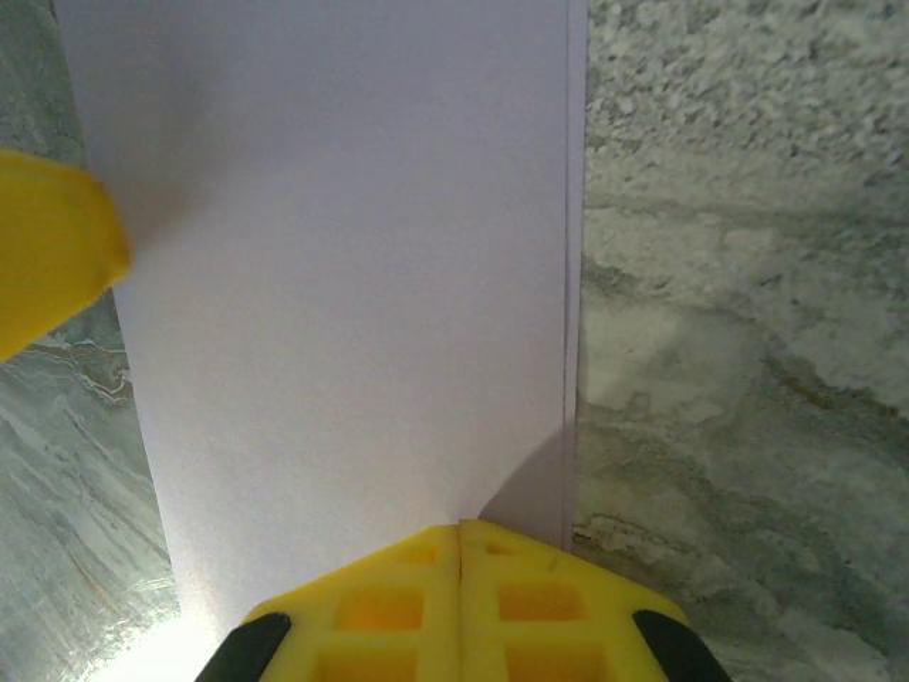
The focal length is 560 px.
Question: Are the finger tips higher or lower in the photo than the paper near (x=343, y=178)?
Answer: lower

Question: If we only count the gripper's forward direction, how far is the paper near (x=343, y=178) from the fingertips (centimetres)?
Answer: 2.2 centimetres

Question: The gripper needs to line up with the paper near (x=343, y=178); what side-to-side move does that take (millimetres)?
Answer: 19 millimetres left

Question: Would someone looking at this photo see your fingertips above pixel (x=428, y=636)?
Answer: yes

